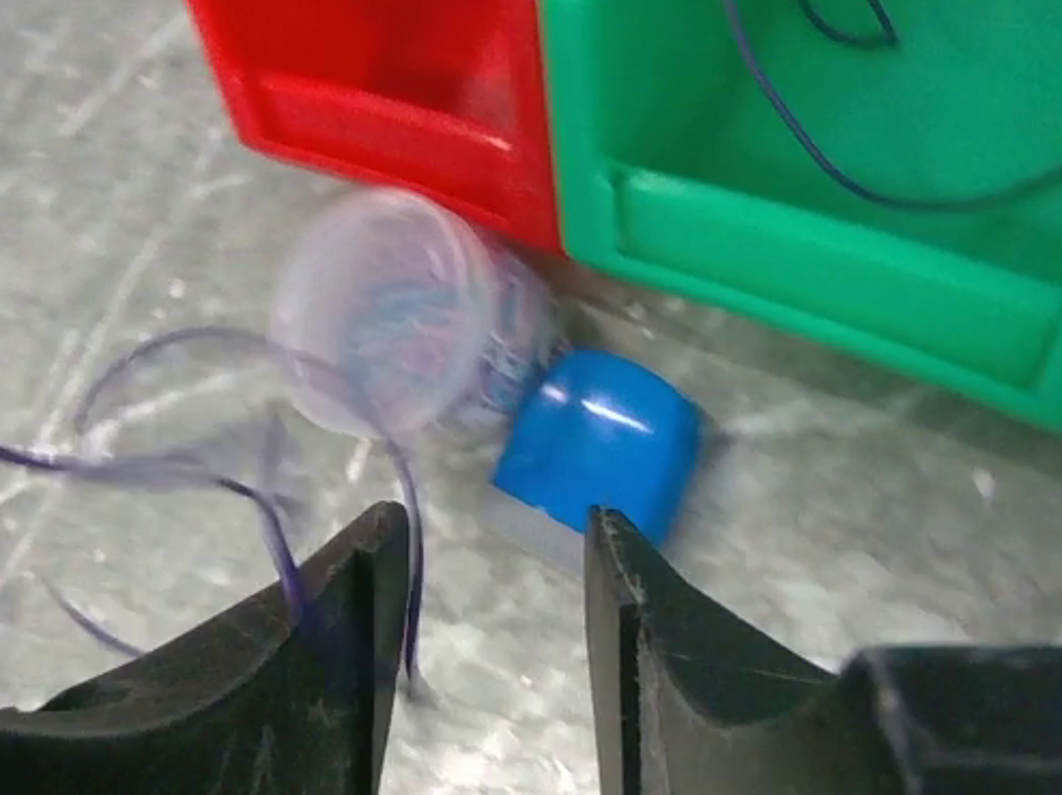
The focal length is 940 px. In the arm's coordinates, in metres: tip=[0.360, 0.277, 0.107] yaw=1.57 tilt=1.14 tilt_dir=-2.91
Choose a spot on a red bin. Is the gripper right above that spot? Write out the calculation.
Red bin: at (364, 11)
Where the gripper would land: (683, 561)
Offset right in the image: about -0.090 m
Offset up in the image: about 0.171 m
Image right, in the arm's axes = (cos(yaw), sin(yaw)) = (cos(1.57), sin(1.57)) = (0.001, 1.000)
Image up, in the arm's axes = (-sin(yaw), cos(yaw)) = (-1.000, 0.001)
Move = offset right * image right + offset up * image up = -0.090 * (0.001, 1.000) + 0.171 * (-1.000, 0.001) = (-0.171, -0.090) m
Target = tip + move = (0.360, 0.277) + (-0.171, -0.090) = (0.189, 0.187) m
Length of the move = sqrt((-0.171)^2 + (-0.090)^2) = 0.193 m
Lined up (within 0.02 m)? 0.193 >= 0.02, so no
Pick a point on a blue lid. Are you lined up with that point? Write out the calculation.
Blue lid: at (598, 450)
Where the gripper would land: (683, 561)
Offset right in the image: about -0.013 m
Offset up in the image: about 0.026 m
Image right, in the arm's axes = (cos(yaw), sin(yaw)) = (cos(1.57), sin(1.57)) = (0.001, 1.000)
Image up, in the arm's axes = (-sin(yaw), cos(yaw)) = (-1.000, 0.001)
Move = offset right * image right + offset up * image up = -0.013 * (0.001, 1.000) + 0.026 * (-1.000, 0.001) = (-0.026, -0.013) m
Target = tip + move = (0.360, 0.277) + (-0.026, -0.013) = (0.334, 0.264) m
Length of the move = sqrt((-0.026)^2 + (-0.013)^2) = 0.029 m
Lined up (within 0.02 m)? 0.029 >= 0.02, so no
